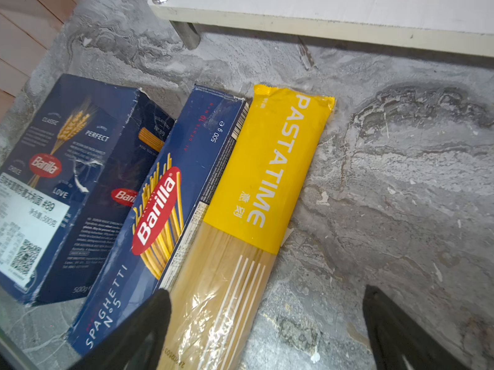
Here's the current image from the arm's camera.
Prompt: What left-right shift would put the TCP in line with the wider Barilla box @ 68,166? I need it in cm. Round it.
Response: 19 centimeters left.

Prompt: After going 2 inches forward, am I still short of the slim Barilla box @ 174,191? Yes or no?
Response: Yes.

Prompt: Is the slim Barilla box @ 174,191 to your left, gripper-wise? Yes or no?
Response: Yes.

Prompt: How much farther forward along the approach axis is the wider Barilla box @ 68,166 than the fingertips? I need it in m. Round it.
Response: 0.12 meters.

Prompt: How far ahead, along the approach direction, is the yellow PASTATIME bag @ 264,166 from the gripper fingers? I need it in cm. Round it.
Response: 12 centimeters.

